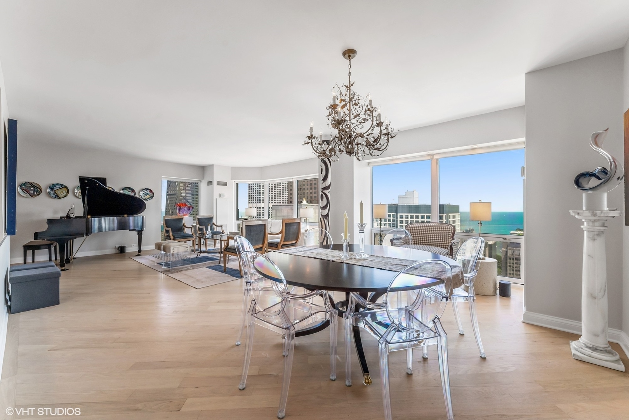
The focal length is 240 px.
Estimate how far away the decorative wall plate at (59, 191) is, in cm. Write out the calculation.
Opposite edges: (47, 191), (69, 191)
Physical size ≈ 53.5 cm
Apparent size = 69 - 47 = 22 px
Distance from the camera = focal length × physical size / apparent size = 240 × 53.5 / 22 = 583.6 cm
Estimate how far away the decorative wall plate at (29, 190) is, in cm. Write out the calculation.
Opposite edges: (17, 188), (42, 190)
Physical size ≈ 55.6 cm
Apparent size = √((42 - 17)² + (190 - 188)²) = 25 px
Distance from the camera = focal length × physical size / apparent size = 240 × 55.6 / 25 = 533.8 cm
